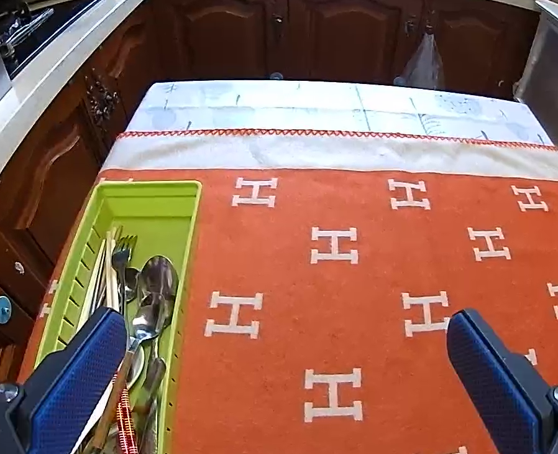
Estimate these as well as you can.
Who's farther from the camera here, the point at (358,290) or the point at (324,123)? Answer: the point at (324,123)
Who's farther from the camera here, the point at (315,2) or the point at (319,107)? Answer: the point at (315,2)
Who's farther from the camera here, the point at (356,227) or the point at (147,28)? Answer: the point at (147,28)
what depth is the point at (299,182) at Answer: 17.0 inches
